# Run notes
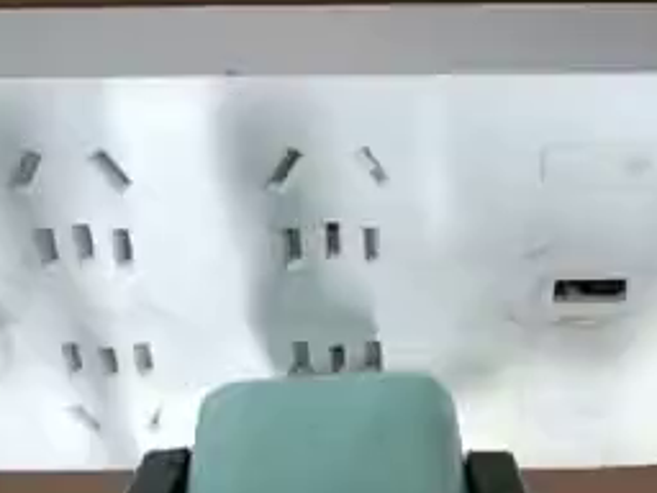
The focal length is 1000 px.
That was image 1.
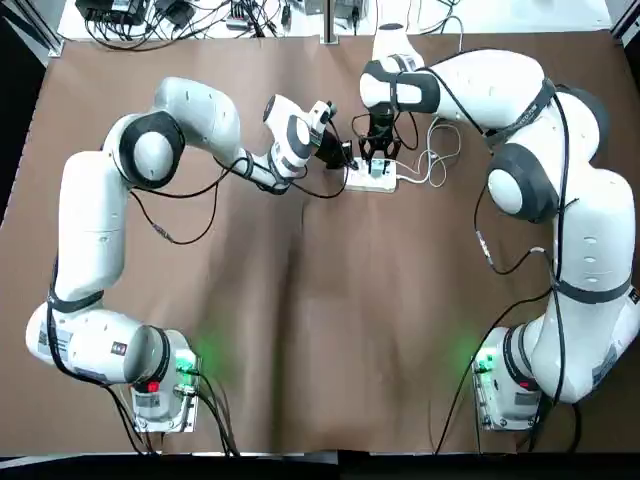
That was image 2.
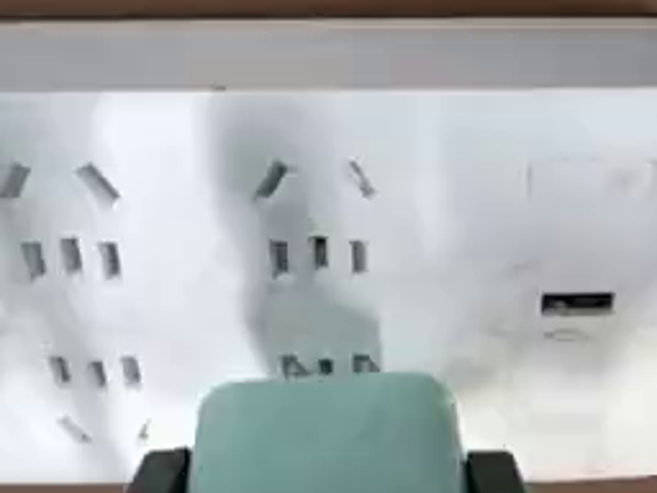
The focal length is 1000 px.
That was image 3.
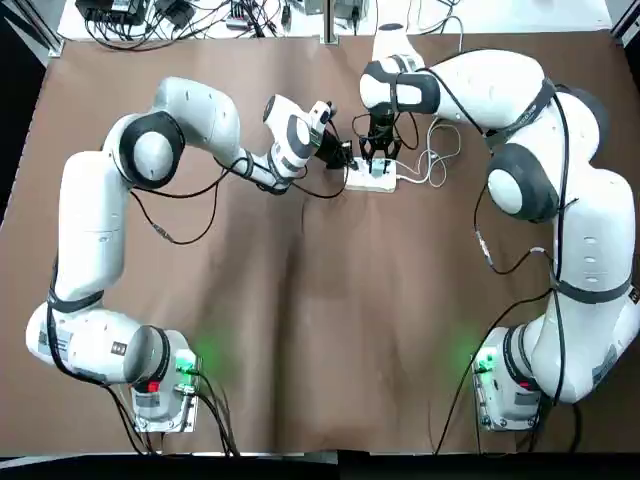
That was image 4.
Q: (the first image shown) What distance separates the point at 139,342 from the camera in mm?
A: 179 millimeters
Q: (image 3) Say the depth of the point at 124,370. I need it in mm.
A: 182 millimeters
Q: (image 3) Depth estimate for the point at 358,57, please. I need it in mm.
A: 155 millimeters
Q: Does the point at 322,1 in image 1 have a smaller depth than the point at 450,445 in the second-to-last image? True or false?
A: False
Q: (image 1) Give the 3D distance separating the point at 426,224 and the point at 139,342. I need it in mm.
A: 56 millimeters
